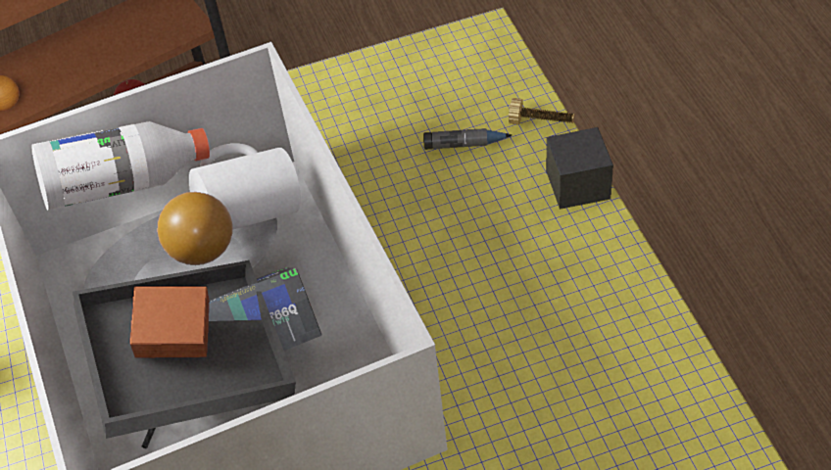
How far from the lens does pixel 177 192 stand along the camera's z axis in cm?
127.3

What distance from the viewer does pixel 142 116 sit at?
1180mm

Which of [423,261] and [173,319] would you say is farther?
[423,261]

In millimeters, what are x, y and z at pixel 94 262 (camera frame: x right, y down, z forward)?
(-333, 29, 1243)

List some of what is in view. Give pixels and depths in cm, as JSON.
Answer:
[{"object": "marker", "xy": [462, 138], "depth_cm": 129.5}, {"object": "mug", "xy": [249, 183], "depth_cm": 112.1}]

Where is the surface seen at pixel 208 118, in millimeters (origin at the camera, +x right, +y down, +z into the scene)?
(-210, -118, 1217)

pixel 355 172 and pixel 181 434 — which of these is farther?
pixel 355 172

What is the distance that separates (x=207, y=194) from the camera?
1074 mm

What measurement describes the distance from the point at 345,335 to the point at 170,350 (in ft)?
0.691

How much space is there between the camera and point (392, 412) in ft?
3.257

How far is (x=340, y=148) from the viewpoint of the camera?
4.340 ft

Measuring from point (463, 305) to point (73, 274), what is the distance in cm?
40.5

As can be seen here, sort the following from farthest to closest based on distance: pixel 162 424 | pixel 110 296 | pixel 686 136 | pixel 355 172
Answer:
1. pixel 686 136
2. pixel 355 172
3. pixel 110 296
4. pixel 162 424

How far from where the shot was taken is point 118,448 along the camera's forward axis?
1101 millimetres

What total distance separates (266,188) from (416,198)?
200 millimetres

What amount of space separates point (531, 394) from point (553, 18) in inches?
66.41

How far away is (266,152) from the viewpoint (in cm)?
115.2

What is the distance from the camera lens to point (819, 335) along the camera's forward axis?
2.087 m
